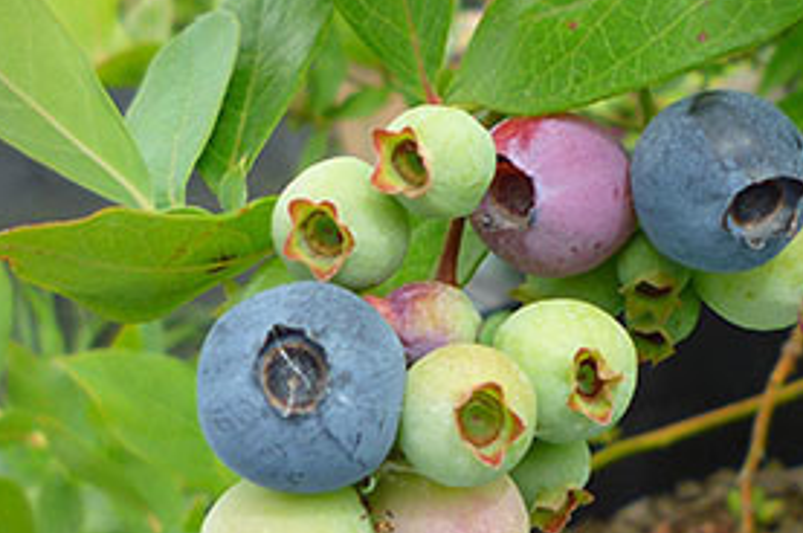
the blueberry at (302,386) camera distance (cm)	10
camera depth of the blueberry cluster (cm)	10
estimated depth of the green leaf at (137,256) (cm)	11
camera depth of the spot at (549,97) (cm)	11
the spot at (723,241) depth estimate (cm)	11
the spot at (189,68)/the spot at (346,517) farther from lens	spot at (189,68)
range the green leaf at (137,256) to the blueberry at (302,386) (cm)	2
